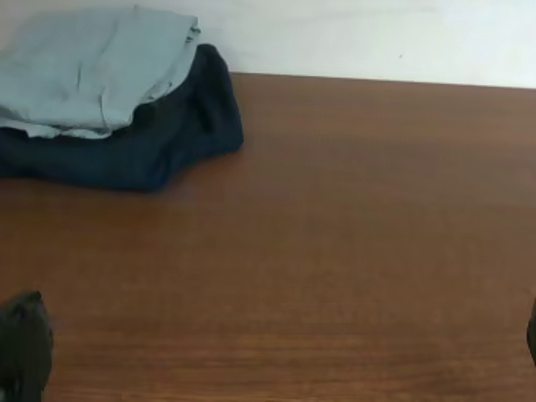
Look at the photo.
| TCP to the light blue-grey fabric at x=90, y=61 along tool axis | 349 mm. |
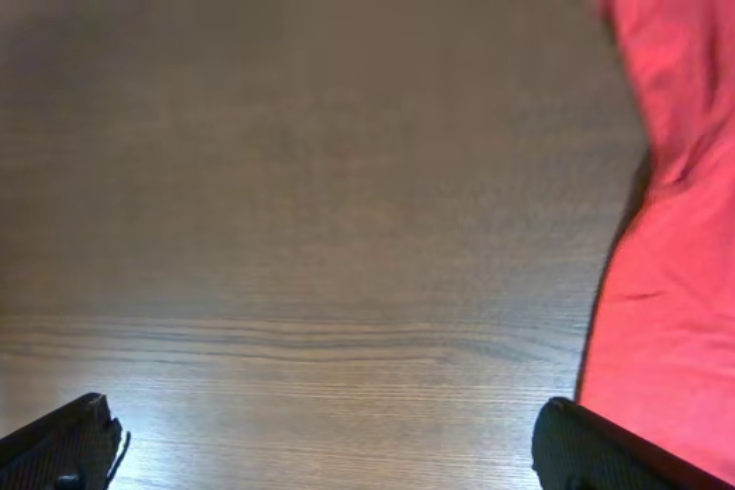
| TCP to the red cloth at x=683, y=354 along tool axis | 150 mm. |
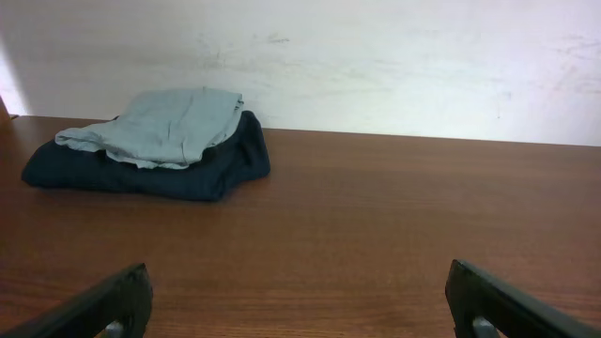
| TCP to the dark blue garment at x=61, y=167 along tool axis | 284 mm. |
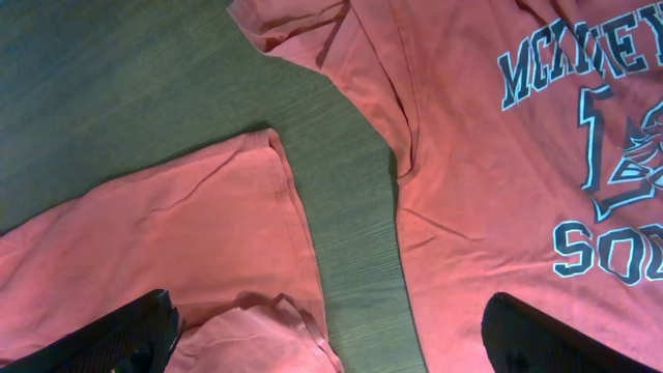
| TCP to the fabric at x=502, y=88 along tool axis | 203 mm. |
